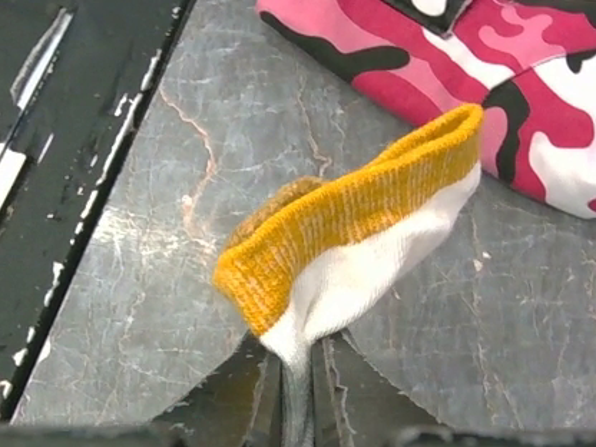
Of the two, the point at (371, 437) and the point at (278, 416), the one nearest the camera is the point at (371, 437).
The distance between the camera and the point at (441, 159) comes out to 12 cm.
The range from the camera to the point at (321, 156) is 36 cm.
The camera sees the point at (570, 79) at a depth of 35 cm.
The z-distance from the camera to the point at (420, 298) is 33 cm.
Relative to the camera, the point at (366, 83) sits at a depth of 36 cm.
